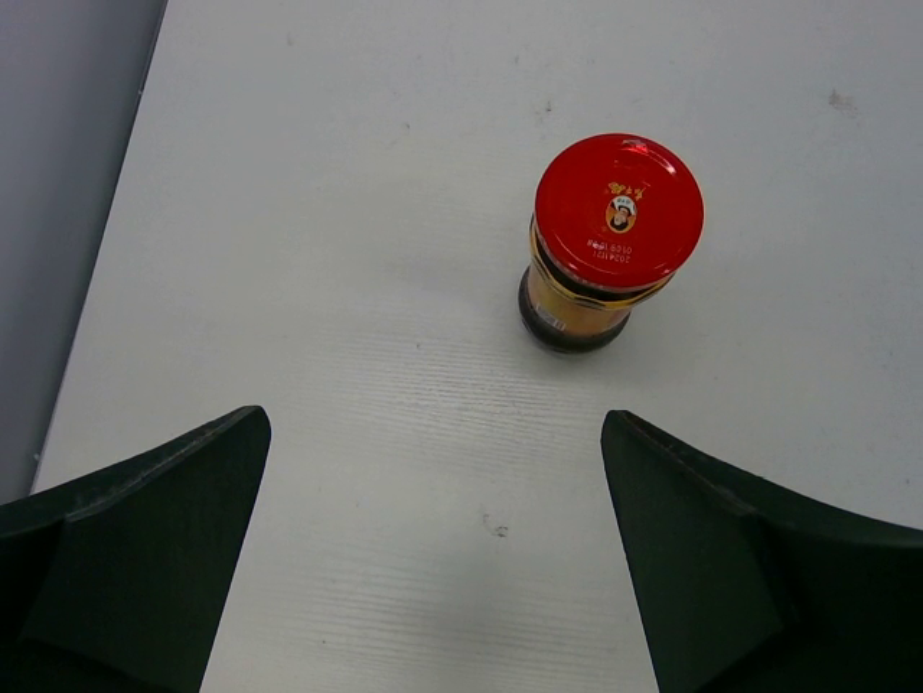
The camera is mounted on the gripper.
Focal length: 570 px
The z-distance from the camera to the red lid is 21 cm.
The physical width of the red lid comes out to 6 cm.
